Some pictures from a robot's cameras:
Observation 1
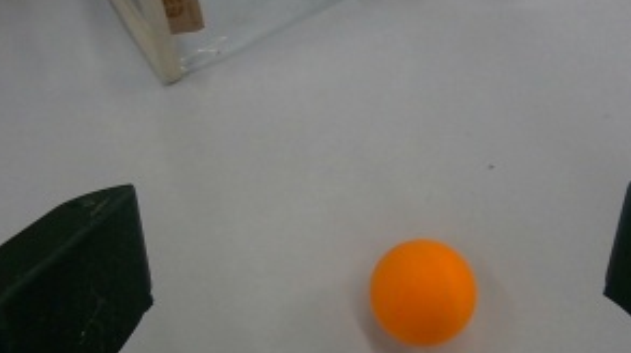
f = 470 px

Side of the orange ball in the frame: right.
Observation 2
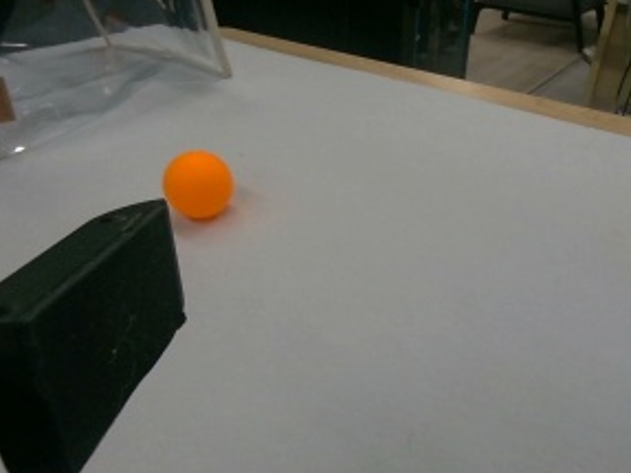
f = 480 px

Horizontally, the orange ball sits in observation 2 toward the left.
